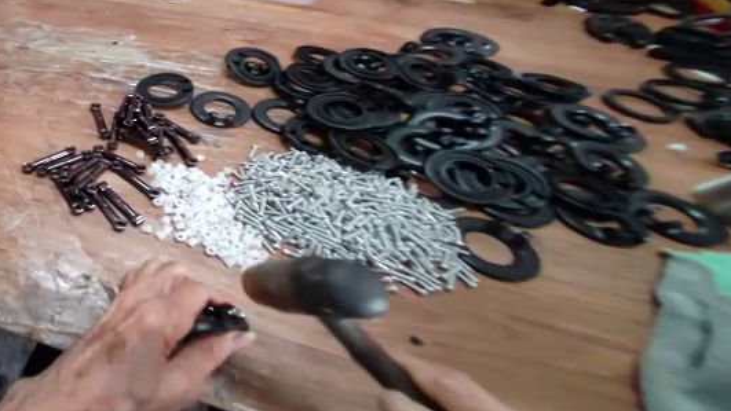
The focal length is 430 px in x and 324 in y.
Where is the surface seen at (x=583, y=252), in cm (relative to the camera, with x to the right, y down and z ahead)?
(14.0, 3.5, 51.2)

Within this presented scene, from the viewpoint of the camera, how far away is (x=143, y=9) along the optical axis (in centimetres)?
47.9

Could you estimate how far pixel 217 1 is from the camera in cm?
54.4

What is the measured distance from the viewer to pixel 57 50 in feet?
1.253

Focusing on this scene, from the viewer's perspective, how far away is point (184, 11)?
1.655 ft

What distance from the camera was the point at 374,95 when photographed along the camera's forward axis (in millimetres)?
495

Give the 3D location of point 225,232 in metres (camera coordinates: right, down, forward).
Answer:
(-0.086, 0.037, 0.363)

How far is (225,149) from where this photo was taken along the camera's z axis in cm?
41.1

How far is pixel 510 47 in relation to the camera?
2.297 ft

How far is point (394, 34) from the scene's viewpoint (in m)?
0.631

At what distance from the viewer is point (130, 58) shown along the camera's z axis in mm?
421

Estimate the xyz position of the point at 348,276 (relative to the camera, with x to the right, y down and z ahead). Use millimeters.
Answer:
(-6, 37, 216)
